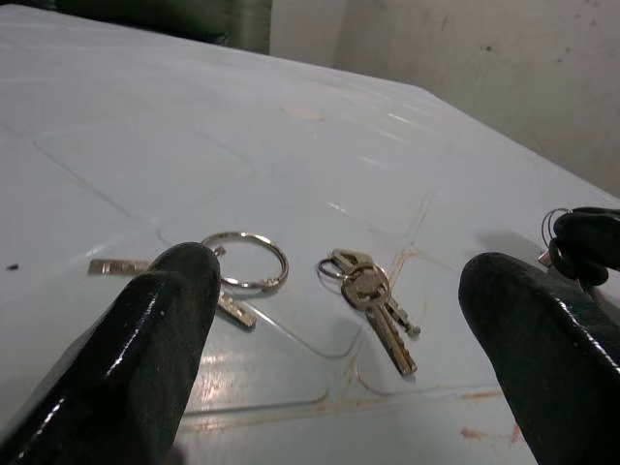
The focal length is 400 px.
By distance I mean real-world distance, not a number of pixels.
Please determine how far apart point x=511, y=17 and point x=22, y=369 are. About 113.9 cm.
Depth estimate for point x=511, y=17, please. About 94.6 cm.
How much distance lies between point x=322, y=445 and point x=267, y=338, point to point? About 4.4 cm.
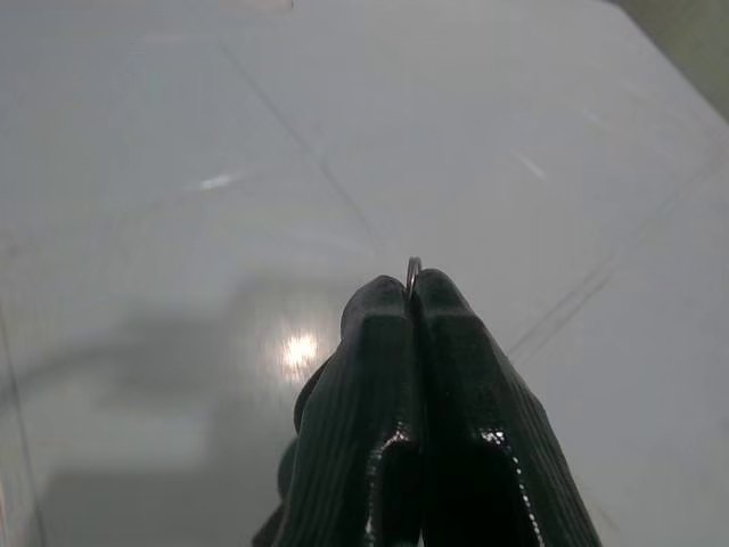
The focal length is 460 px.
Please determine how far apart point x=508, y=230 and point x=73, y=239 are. About 15.8 cm.
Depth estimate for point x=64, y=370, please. About 11.9 cm.
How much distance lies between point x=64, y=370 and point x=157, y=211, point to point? About 5.5 cm.
